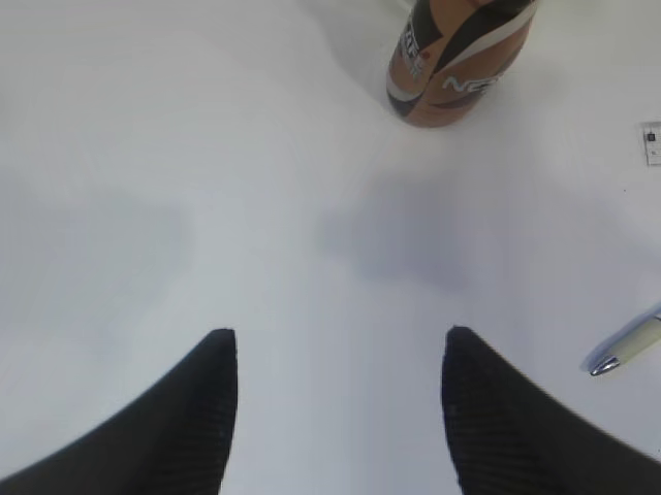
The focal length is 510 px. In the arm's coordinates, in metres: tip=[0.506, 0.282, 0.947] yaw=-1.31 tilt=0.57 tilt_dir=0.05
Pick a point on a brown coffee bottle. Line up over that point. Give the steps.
Brown coffee bottle: pixel (458, 45)
Spot straight below the gripper: (295, 343)
Error right in the image ≈ 0.068 m
Error up in the image ≈ 0.137 m
Image right, in the arm's axes = (cos(yaw), sin(yaw)) = (cos(-1.31), sin(-1.31)) = (0.258, -0.966)
Image up, in the arm's axes = (-sin(yaw), cos(yaw)) = (0.966, 0.258)
Move = error right × image right + error up × image up = 0.068 × (0.258, -0.966) + 0.137 × (0.966, 0.258) = (0.150, -0.030) m
Goal = tip + move = (0.506, 0.282) + (0.150, -0.030) = (0.656, 0.252) m
Length of the move = √(0.150² + (-0.030)²) = 0.153 m
Lined up already (within 0.02 m)? 0.153 ≥ 0.02, so no
